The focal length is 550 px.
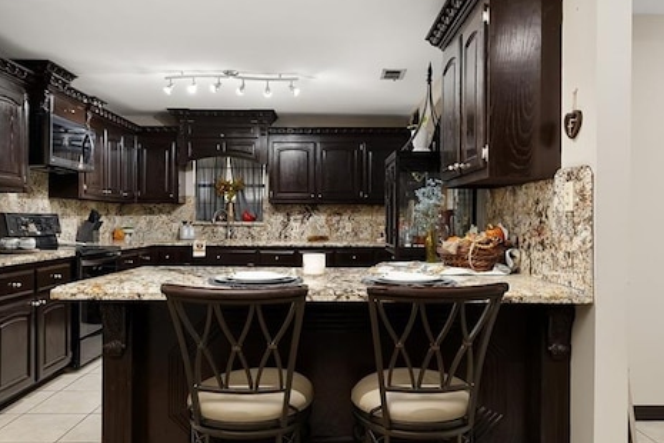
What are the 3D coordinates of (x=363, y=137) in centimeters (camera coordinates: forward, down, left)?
(656, -99, -37)

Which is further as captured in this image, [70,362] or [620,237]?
[70,362]

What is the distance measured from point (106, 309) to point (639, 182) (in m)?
3.07

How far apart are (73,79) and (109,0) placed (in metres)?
1.81

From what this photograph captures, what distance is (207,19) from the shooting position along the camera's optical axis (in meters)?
3.66

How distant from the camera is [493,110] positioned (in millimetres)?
2362

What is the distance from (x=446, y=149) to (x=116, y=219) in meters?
4.85

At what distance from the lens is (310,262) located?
2534mm

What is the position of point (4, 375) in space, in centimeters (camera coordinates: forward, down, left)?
(358, 100, 212)

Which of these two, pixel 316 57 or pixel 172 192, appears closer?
pixel 316 57

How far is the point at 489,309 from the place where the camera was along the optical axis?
1.74 m

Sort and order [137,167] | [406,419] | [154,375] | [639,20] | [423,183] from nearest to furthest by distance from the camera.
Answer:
[406,419] < [154,375] < [639,20] < [423,183] < [137,167]

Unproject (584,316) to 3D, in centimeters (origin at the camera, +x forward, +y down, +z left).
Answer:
(205, 36, -95)

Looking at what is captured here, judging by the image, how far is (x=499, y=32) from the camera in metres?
2.37

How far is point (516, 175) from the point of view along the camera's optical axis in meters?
2.38

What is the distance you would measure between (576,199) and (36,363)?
12.4ft

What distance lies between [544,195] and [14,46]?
12.7ft

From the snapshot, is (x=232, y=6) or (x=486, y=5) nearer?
(x=486, y=5)

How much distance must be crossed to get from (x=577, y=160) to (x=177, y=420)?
6.29ft

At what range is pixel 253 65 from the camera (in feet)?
15.3

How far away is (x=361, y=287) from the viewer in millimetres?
2022

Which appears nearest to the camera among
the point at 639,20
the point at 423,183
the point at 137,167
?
the point at 639,20

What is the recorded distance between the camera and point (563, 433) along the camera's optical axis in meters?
2.16
